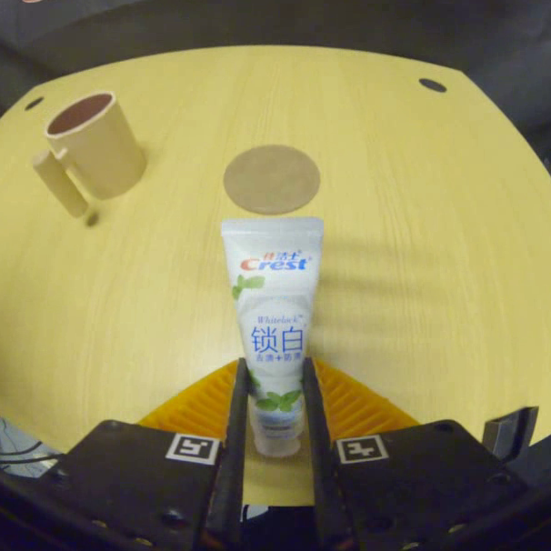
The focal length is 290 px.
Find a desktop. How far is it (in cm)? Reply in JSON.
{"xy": [444, 265], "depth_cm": 21.9}
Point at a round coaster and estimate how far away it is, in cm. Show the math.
Pixel: (272, 180)
Endpoints: (223, 180), (320, 180)
Apparent span = 320 - 223 = 97 px
Real span ≈ 9.2 cm
Distance from the camera = focal length * real span / apparent span = 290 * 9.2 / 97 = 27.5 cm
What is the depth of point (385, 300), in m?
0.204
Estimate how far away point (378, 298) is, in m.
0.205
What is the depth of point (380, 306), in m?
0.201
